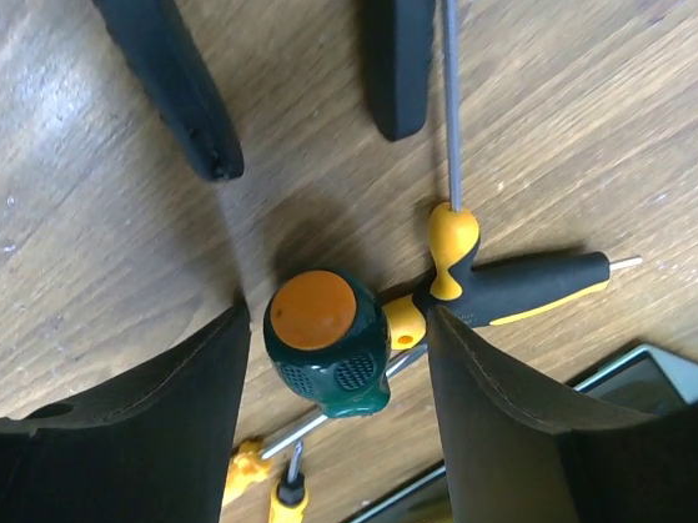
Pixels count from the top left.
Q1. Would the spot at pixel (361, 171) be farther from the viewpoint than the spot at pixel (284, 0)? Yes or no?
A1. Yes

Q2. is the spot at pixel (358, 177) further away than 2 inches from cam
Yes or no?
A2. Yes

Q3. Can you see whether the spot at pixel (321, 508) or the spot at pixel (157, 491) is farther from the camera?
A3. spot at pixel (321, 508)

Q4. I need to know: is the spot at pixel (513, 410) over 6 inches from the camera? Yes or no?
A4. No

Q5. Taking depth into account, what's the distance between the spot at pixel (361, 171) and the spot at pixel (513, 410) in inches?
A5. 2.7

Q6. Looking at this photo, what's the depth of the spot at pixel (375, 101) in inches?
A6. 3.9

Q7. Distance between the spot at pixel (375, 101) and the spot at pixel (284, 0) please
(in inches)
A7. 1.0

